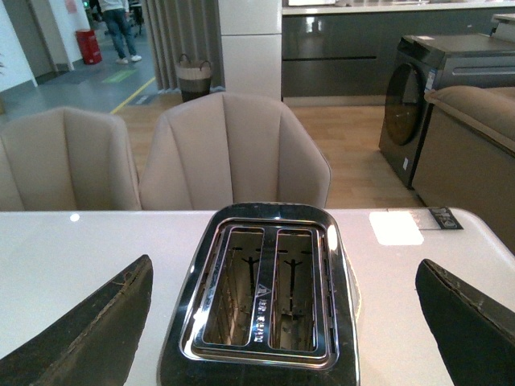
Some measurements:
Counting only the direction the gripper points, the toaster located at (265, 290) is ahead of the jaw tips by 12.5 centimetres.
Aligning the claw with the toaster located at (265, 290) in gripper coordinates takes 0.1 centimetres to the left and 14.1 centimetres down.
